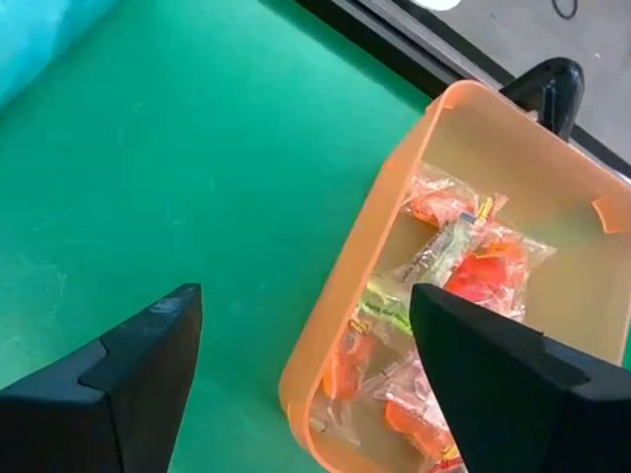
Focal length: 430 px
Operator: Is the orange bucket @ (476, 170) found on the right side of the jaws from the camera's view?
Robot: yes
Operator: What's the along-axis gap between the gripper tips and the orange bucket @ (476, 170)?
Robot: roughly 154 mm
